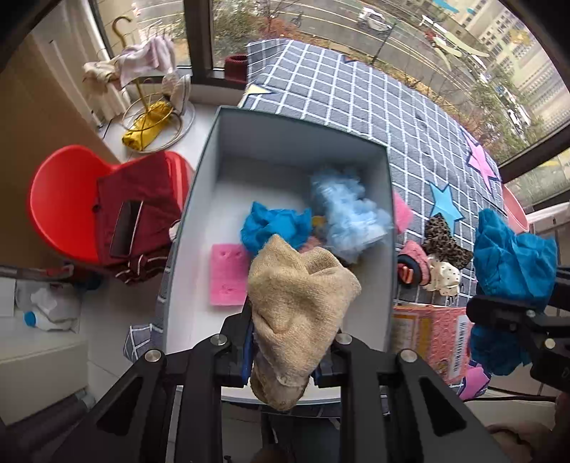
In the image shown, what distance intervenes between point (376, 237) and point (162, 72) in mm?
866

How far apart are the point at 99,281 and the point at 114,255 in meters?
0.433

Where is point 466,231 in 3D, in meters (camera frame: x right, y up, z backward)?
(0.412, 0.025, -0.351)

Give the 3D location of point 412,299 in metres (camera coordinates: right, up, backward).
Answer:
(0.216, -0.092, -0.298)

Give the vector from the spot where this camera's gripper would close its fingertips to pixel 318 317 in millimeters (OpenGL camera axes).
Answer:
(14, 8, 56)

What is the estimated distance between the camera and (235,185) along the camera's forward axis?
286mm

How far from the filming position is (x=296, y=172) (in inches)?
11.95

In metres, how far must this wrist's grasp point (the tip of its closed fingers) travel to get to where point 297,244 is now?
0.114

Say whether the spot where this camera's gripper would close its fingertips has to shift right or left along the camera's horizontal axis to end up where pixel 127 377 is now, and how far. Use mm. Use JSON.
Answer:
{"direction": "left", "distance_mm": 52}

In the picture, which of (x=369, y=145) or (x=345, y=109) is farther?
(x=345, y=109)

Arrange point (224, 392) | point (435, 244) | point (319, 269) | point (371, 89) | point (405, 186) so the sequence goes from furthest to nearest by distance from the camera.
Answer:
point (371, 89) → point (405, 186) → point (435, 244) → point (224, 392) → point (319, 269)

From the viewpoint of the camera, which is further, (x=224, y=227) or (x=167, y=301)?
(x=224, y=227)

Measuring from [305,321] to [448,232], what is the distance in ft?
1.252

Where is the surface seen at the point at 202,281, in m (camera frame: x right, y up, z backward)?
(-0.094, -0.048, -0.253)

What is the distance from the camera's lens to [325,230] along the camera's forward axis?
240 millimetres

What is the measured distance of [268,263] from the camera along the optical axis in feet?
0.320

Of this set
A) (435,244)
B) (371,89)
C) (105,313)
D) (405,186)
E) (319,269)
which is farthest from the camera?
(105,313)

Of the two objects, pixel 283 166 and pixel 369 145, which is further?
pixel 283 166

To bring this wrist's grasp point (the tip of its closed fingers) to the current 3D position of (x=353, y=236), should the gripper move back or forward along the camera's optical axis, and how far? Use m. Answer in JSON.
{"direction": "forward", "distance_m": 0.082}

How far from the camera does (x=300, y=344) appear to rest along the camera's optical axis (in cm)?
6.8

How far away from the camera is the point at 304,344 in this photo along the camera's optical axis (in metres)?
0.069

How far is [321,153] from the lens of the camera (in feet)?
0.871

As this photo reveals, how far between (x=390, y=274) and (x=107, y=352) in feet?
3.491

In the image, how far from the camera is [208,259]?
0.854 feet

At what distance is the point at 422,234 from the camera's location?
1.069 feet

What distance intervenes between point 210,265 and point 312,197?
0.157 metres

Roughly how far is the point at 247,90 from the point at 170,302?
1.218 ft
